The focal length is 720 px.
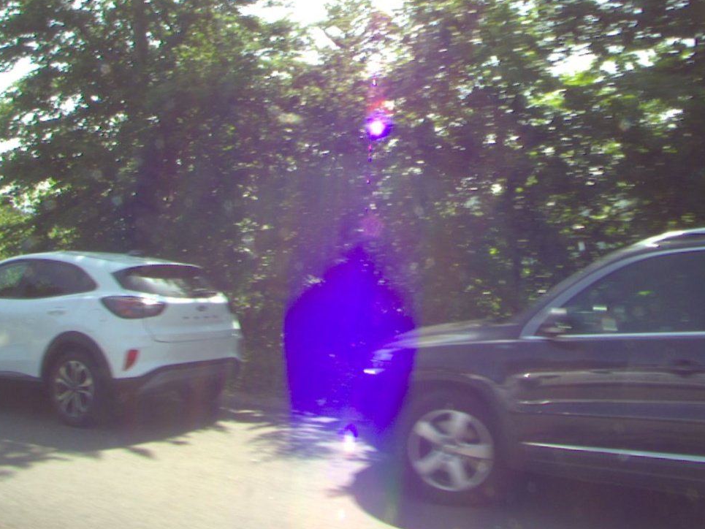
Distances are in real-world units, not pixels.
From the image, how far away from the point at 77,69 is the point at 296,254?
4.92 metres

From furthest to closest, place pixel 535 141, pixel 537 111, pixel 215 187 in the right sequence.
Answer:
1. pixel 215 187
2. pixel 537 111
3. pixel 535 141

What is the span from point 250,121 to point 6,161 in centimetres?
507

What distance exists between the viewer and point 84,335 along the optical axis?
247 inches

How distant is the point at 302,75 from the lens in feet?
33.2

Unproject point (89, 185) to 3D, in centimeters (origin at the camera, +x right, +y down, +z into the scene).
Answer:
(-358, -104, 973)

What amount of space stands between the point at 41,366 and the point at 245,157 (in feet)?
15.3

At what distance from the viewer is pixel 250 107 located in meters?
10.4

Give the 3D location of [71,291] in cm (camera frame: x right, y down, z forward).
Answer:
(-259, 23, 662)

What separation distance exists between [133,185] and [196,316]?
12.6 feet

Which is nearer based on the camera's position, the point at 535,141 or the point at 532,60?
the point at 532,60

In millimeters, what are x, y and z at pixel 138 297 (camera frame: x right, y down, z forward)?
(-1891, 272, 6354)

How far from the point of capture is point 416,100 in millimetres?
9276

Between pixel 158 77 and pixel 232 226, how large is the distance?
2435 mm

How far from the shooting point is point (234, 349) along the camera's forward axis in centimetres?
725

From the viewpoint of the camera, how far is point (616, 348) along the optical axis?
3.90 meters

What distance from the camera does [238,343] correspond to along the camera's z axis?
24.3 feet

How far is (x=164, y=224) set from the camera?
12.0 meters

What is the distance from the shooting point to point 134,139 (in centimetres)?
1052

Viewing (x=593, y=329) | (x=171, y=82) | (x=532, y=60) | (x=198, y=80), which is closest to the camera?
(x=593, y=329)

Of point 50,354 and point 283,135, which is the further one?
point 283,135

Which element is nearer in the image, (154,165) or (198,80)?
(198,80)

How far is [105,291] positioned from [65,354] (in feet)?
2.03
